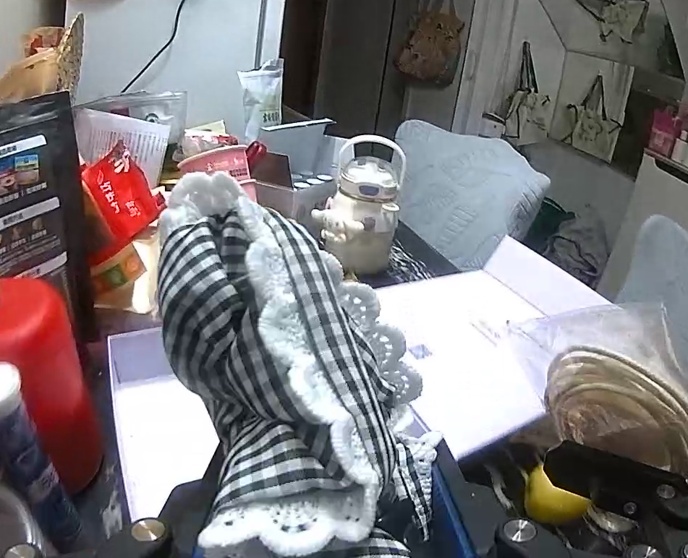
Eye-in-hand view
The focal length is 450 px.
**Question:** Identify whichever of the point at (99,229) and the doll at (287,419) lies farther from the camera.
(A) the point at (99,229) (B) the doll at (287,419)
**Answer:** A

**Question:** What depth would a depth sensor at the camera report for the point at (432,360)?
(A) 0.19 meters (B) 0.39 meters (C) 0.09 meters (D) 0.05 meters
**Answer:** B

**Question:** The point at (686,306) vs the point at (150,536): is the first one nearer the camera?
(A) Yes (B) No
**Answer:** B

**Question:** Between the point at (126,45) and the point at (201,312), which is further from where the shot was taken?
(A) the point at (201,312) (B) the point at (126,45)
**Answer:** B

**Question:** Checking: how far is the point at (147,543) from my camera right now?
(A) 0.03 meters (B) 0.06 meters
**Answer:** B

**Question:** what's the real distance the doll at (287,419) to the point at (99,229)
(A) 0.19 meters (B) 0.35 meters (C) 1.25 meters (D) 0.66 meters
**Answer:** B

